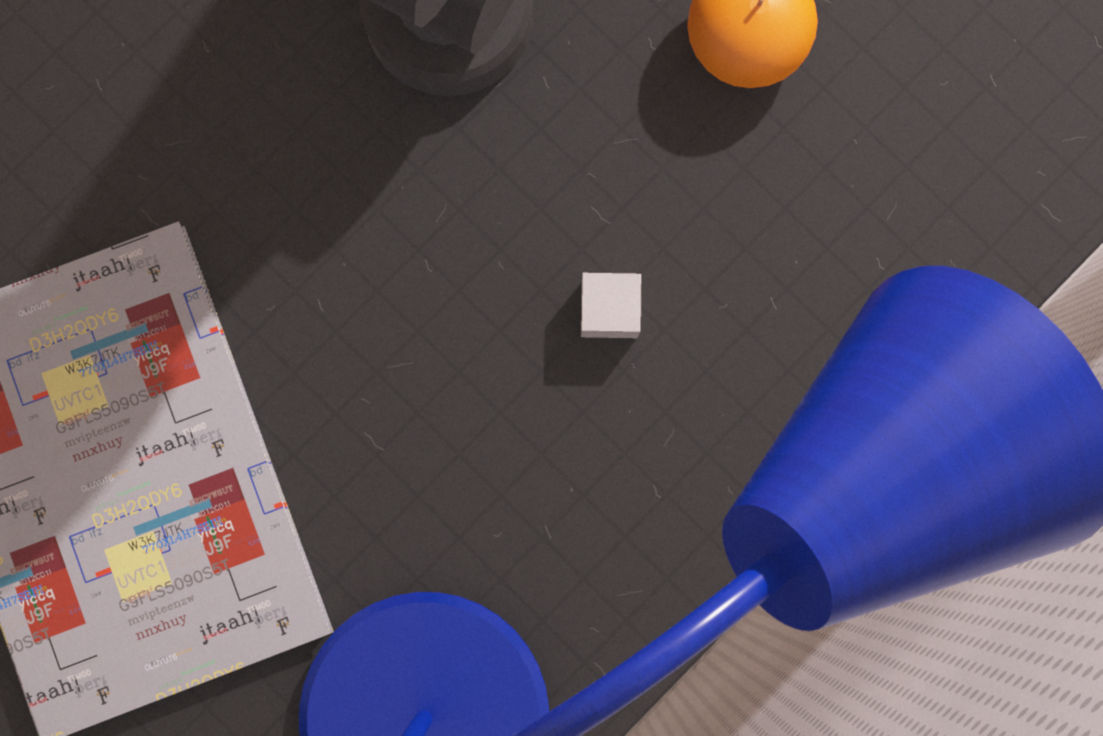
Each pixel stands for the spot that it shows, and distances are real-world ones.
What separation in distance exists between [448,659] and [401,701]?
3.2 cm

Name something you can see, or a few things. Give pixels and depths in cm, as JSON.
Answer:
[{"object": "block", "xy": [611, 305], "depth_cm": 88.2}]

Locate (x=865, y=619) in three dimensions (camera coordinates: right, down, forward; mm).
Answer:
(213, 171, 1144)

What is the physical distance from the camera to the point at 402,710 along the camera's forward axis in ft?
2.866

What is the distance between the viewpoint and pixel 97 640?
0.881 m

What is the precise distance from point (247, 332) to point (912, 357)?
1.704 feet

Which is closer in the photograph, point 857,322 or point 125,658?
point 857,322

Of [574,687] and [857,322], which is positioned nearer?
[857,322]

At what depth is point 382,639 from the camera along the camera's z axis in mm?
877

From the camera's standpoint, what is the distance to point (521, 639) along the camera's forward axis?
2.912 ft

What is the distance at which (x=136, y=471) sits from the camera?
88.9cm

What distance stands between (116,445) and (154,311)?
7.4 centimetres

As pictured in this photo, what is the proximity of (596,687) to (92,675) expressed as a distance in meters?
0.523

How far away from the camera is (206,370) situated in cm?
89.4

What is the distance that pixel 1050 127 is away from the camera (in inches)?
36.29

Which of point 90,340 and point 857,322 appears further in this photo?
point 90,340

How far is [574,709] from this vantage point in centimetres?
42.8

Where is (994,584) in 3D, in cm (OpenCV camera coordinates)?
(24.3, 11.9, 92.3)
